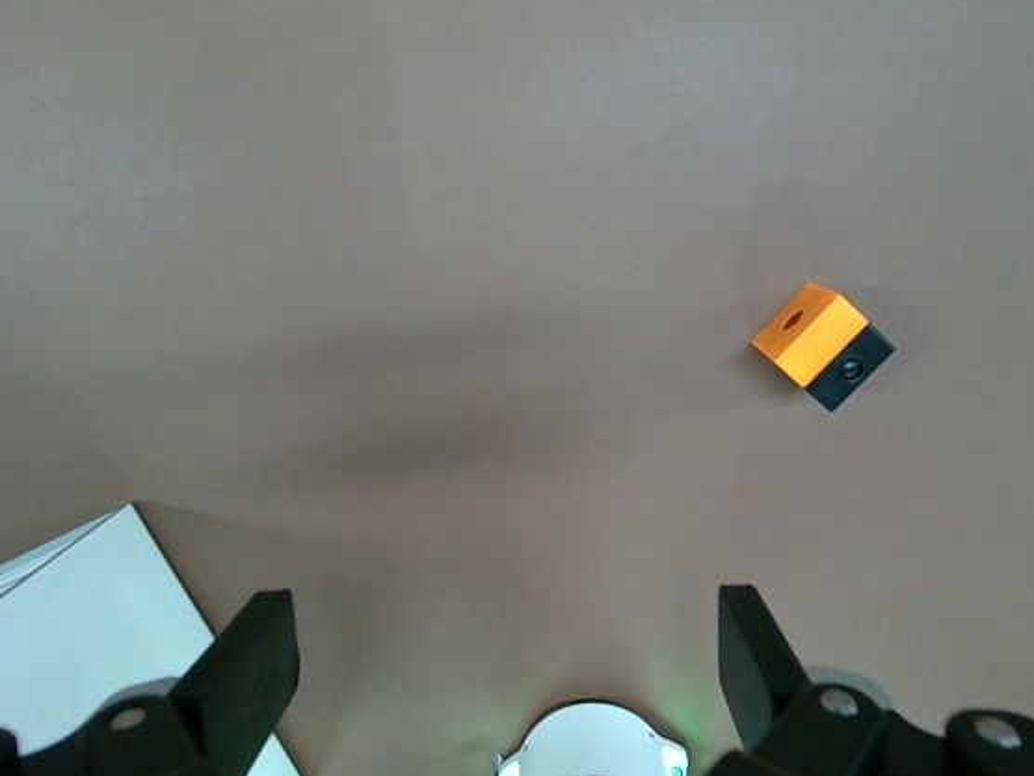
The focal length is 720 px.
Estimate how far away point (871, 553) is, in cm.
66.7
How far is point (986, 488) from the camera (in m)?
0.651
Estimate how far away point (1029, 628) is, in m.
0.681
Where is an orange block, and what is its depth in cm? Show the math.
Position in the image: (817, 324)
Opposite edges: (777, 363), (843, 297)
Apparent size = sqrt((843 - 777)^2 + (363 - 297)^2) = 93 px
Real size ≈ 7.0 cm
Distance = focal length * real size / apparent size = 720 * 7.0 / 93 = 54.2 cm
